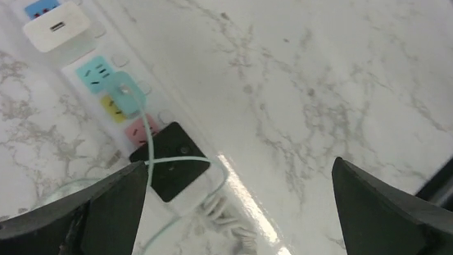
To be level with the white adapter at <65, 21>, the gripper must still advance eight inches.
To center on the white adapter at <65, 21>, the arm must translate left.
